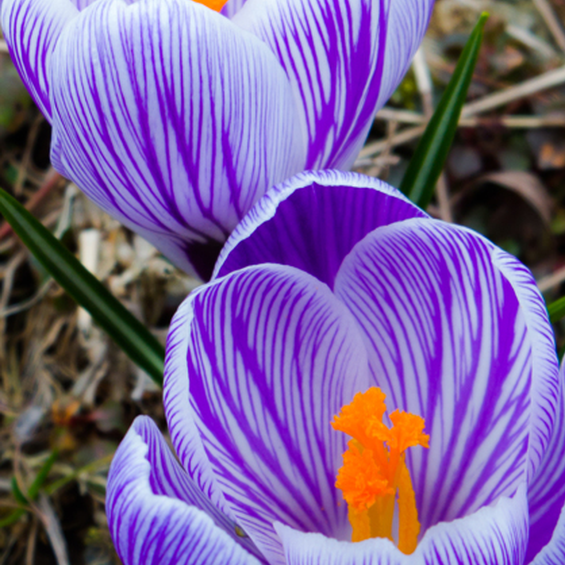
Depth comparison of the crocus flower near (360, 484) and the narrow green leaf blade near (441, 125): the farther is the narrow green leaf blade.
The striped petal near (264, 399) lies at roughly 5.3 inches from the camera.
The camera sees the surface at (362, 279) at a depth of 5.4 inches.
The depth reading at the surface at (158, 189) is 5.2 inches.
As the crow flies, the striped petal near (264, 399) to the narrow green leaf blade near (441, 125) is 1.4 inches.
